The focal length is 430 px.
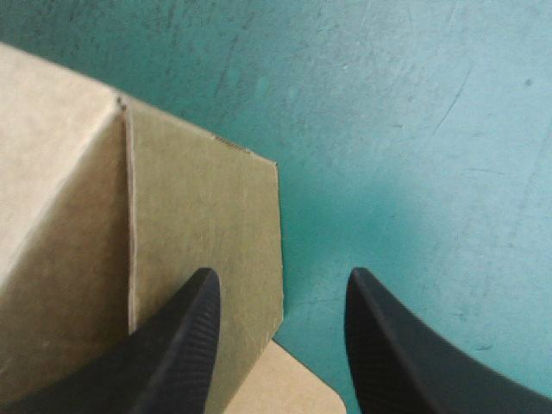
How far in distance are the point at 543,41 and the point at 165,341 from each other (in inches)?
10.11

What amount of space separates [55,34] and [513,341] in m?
0.36

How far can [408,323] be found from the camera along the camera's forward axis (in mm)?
88

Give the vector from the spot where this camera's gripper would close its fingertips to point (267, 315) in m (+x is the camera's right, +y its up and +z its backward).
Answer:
(-0.006, -0.039, -0.115)

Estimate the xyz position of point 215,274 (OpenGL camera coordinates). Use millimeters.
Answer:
(-16, -23, -114)

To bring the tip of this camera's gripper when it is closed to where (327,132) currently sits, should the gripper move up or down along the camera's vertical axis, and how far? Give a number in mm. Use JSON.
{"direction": "up", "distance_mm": 67}

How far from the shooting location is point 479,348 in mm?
251

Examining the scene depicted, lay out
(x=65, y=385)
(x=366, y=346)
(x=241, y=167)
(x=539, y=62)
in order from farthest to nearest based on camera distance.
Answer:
(x=539, y=62), (x=241, y=167), (x=366, y=346), (x=65, y=385)

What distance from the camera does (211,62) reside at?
0.932 feet

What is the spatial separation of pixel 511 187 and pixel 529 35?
0.09 metres

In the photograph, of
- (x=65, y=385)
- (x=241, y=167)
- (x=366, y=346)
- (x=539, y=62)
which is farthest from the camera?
(x=539, y=62)

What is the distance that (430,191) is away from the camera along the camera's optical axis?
10.02 inches

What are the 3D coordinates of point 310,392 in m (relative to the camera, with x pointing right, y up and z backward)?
(0.023, -0.130, -0.273)

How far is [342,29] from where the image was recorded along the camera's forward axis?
264 millimetres

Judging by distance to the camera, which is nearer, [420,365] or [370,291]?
[420,365]

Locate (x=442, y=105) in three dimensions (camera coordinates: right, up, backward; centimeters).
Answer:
(9.8, 4.8, -25.2)

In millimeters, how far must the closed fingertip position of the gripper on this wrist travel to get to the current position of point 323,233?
150

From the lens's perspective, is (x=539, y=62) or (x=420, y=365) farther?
(x=539, y=62)

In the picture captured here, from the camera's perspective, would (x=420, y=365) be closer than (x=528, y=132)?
Yes

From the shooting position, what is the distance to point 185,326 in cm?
8.7

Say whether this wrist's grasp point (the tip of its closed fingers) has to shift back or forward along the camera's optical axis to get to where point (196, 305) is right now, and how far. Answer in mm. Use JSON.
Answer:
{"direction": "back", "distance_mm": 27}

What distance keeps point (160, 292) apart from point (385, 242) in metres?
0.18

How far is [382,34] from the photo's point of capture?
0.26 m

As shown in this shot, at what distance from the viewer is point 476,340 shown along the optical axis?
0.824ft

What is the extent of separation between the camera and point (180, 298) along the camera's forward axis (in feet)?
0.32

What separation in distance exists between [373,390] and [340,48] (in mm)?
216

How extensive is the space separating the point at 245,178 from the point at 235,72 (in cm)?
11.0
